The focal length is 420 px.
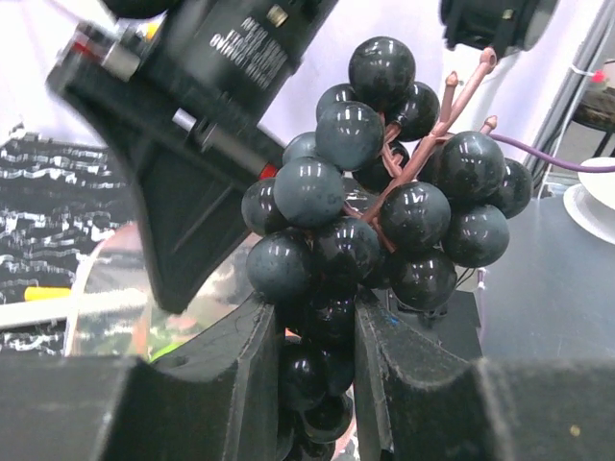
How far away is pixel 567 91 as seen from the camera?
71.1 cm

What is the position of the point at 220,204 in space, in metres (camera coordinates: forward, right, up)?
(0.197, -0.041, 0.012)

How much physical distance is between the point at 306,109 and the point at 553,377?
2.633ft

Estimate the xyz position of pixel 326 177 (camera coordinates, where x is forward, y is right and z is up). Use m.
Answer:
(0.108, 0.005, 0.014)

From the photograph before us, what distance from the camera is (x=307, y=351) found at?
0.117 m

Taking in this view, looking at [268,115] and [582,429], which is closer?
[582,429]

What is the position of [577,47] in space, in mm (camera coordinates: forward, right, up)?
(680, 456, 310)

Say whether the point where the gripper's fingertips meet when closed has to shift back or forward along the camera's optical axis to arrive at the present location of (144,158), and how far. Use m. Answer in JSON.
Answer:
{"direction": "forward", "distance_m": 0.020}

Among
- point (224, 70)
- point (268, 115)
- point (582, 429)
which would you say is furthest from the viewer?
point (268, 115)

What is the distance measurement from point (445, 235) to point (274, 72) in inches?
4.24

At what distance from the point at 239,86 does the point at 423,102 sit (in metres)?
0.083

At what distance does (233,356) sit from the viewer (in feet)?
0.252

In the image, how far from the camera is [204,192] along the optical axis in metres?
0.194

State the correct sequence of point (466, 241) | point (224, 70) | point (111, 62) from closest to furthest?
point (466, 241), point (111, 62), point (224, 70)

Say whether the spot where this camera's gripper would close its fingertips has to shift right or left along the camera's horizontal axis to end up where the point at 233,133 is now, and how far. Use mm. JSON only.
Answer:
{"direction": "left", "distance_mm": 33}

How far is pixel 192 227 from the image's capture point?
0.198 m

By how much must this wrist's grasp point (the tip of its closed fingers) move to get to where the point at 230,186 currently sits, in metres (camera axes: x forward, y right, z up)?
(0.040, -0.038, 0.039)

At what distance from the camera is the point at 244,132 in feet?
0.554

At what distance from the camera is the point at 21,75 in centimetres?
81.1

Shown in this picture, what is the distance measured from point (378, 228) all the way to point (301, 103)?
28.04 inches

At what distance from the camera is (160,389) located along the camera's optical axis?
0.136 ft

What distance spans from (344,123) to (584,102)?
5.858 ft

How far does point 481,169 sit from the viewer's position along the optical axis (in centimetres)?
10.5

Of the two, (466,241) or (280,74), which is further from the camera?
(280,74)

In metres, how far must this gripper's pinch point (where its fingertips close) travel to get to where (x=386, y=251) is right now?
0.039

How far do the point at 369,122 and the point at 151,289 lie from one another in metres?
0.146

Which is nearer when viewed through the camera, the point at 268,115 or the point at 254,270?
the point at 254,270
